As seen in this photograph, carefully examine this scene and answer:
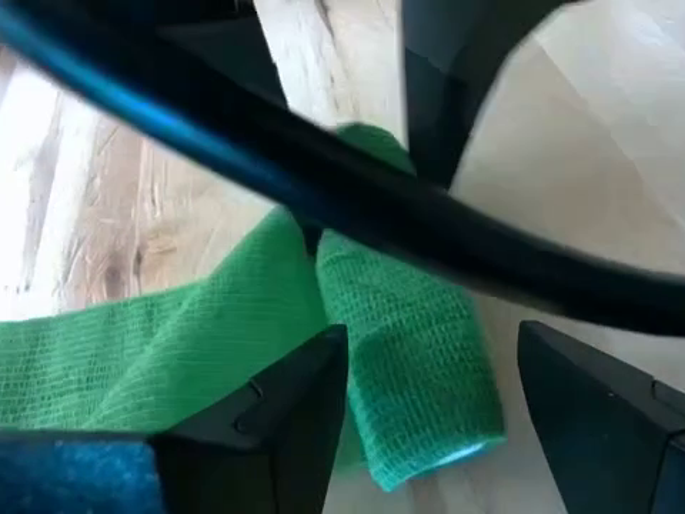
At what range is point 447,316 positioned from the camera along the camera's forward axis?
0.365ft

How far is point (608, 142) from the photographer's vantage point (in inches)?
6.14

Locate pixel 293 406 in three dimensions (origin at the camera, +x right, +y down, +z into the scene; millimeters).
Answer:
(-7, 21, 66)

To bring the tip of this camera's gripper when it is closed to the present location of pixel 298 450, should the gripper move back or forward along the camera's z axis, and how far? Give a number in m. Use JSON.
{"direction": "back", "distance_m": 0.041}

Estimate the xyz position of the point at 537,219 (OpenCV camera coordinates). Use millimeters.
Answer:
(65, -13, 149)

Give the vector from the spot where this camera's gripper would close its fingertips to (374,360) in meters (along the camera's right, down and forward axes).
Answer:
(-0.012, 0.005, 0.004)

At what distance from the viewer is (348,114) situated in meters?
0.197

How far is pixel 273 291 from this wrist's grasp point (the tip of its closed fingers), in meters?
0.050

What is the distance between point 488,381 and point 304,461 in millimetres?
52

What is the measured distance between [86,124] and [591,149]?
0.234 meters

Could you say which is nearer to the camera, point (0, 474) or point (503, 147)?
point (0, 474)

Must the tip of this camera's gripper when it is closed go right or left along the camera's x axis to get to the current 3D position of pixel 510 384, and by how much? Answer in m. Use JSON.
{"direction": "right", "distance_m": 0.026}

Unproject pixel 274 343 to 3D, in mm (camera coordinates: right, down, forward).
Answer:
(-19, 25, 134)

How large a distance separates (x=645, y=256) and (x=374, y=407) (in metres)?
0.095

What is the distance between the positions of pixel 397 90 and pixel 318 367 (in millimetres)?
151

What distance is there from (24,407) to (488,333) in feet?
0.489

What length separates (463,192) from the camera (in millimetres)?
162

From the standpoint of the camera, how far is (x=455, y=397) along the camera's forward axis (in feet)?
0.334

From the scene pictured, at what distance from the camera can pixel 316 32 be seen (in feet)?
0.770

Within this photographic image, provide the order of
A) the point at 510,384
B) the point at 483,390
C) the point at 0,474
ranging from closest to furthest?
the point at 0,474 < the point at 483,390 < the point at 510,384

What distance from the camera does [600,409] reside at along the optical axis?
66 millimetres

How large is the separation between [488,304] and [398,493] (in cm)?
5.9

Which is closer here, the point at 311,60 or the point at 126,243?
the point at 126,243

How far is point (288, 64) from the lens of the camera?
0.742 feet

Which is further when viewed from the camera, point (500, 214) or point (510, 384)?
point (500, 214)

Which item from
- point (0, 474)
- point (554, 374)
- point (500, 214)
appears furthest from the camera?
point (500, 214)

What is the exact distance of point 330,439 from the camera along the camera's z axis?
8.7 cm
